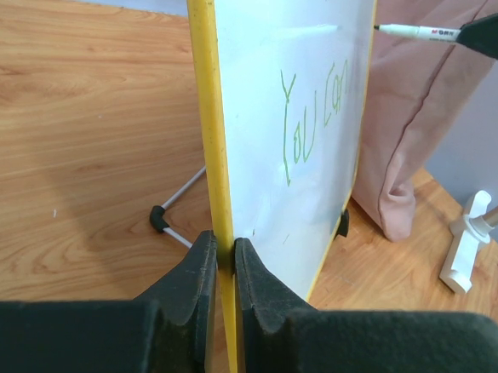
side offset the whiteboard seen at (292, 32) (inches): right by 1
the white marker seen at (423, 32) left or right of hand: right
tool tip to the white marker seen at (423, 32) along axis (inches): 8
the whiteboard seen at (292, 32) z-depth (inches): 6
